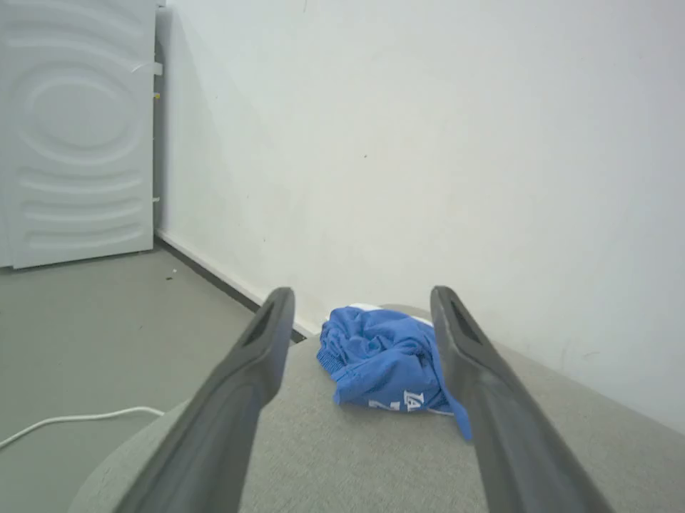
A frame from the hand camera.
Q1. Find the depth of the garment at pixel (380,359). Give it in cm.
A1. 33.1 cm.

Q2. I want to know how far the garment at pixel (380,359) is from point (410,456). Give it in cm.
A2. 8.6 cm.

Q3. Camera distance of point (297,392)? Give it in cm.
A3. 38.2 cm.

